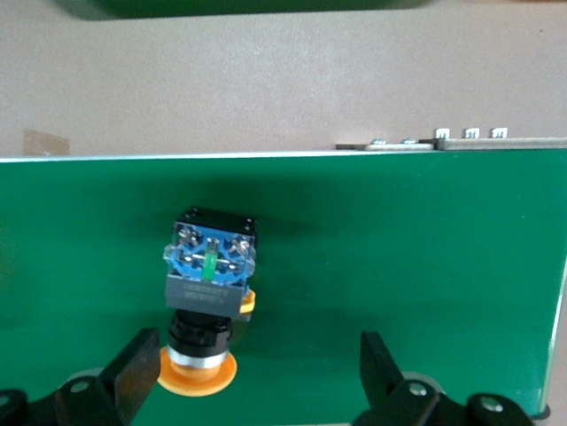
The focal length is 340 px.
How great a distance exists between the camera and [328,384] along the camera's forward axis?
185 mm

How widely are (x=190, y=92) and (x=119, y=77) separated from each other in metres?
0.045

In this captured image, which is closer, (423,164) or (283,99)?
(423,164)

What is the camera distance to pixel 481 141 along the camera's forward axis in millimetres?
161

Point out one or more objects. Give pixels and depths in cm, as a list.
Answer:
- yellow-capped button (206, 306): 15.1 cm

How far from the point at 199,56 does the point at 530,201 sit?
0.661 ft

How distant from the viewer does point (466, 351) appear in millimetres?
184

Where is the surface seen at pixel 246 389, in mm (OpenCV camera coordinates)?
(-21, 94, 185)

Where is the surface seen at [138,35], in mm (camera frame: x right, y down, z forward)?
(-91, -110, 209)

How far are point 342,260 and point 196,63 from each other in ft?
0.494

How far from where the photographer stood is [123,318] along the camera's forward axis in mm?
174

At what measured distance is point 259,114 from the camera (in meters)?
0.221

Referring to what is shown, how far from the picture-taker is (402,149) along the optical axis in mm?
161

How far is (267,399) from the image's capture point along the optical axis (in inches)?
7.33

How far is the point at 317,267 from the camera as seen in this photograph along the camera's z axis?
0.170 meters

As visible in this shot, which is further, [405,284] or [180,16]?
[180,16]

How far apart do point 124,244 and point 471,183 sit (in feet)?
0.556

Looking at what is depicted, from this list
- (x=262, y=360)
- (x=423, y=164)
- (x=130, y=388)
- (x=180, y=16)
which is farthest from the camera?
(x=180, y=16)
